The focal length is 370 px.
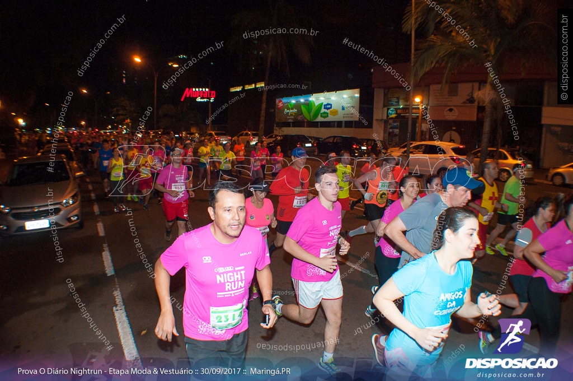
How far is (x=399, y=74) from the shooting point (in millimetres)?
30172

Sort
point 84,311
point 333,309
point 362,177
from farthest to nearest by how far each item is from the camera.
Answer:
1. point 362,177
2. point 84,311
3. point 333,309

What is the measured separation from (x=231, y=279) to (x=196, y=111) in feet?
145

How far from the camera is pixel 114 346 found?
13.8 feet

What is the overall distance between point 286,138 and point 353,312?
26.0m

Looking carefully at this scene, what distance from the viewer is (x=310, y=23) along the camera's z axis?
2723 cm

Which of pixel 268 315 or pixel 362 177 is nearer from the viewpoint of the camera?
pixel 268 315

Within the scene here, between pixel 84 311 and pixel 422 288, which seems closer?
pixel 422 288

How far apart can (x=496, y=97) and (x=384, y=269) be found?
9.34m

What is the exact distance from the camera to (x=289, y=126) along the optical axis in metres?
46.1

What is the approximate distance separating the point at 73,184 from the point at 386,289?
346 inches

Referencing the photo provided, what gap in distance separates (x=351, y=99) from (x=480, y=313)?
35594mm

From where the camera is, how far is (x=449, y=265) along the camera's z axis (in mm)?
2516

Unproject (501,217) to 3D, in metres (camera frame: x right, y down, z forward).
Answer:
(4.16, 0.51, 7.13)

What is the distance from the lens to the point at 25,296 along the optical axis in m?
5.55

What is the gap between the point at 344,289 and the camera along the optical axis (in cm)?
579

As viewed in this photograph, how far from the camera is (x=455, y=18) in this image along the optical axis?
11297 millimetres

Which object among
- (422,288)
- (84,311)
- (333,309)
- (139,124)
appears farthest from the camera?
(139,124)

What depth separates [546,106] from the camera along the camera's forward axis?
23.3 meters

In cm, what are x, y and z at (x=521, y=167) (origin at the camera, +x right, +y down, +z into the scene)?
(463, -45, 728)

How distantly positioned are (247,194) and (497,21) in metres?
9.37

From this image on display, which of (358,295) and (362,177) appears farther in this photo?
(362,177)

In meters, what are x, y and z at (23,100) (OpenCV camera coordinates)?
(-17.01, -5.81, 23.86)
